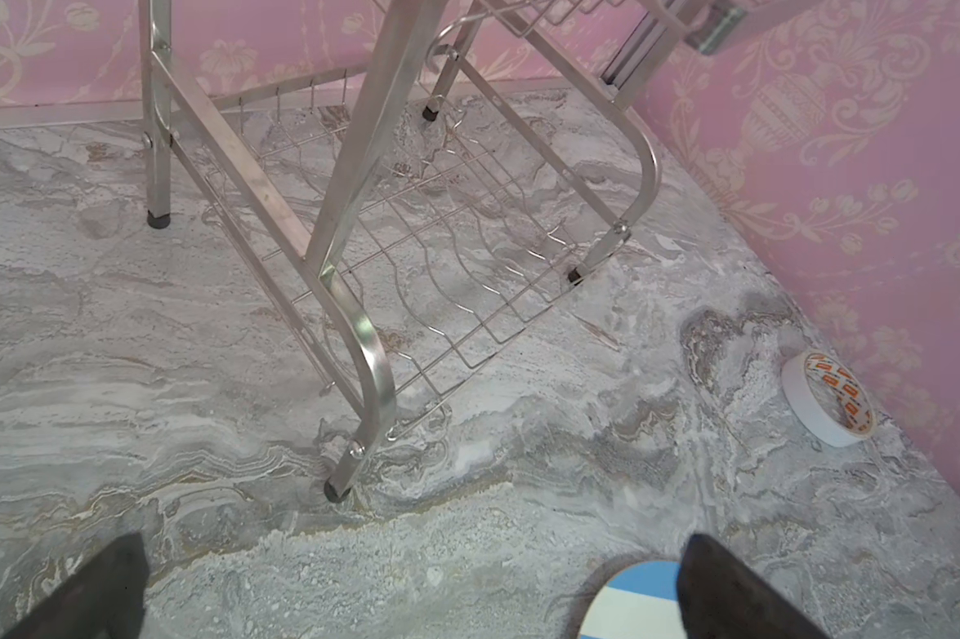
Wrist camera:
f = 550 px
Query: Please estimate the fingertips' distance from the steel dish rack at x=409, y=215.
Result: Approx. 431 mm
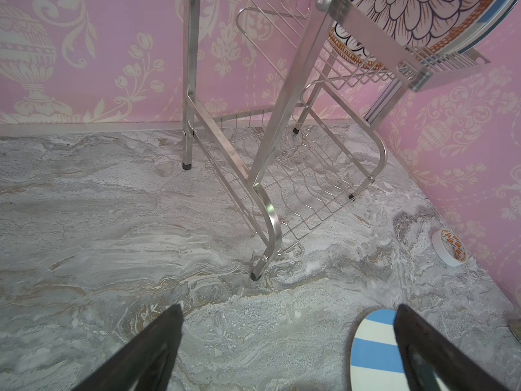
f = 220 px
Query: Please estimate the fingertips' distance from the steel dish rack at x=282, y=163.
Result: Approx. 442 mm
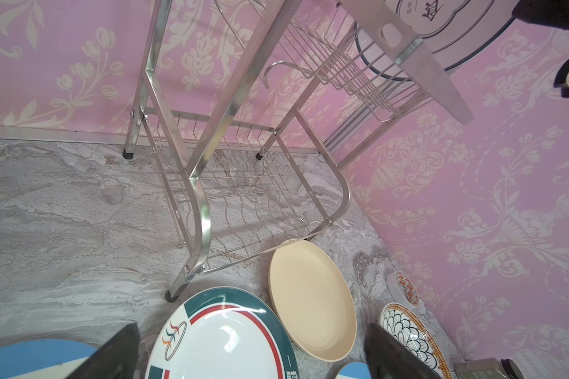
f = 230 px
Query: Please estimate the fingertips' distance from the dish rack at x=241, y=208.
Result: Approx. 378 mm
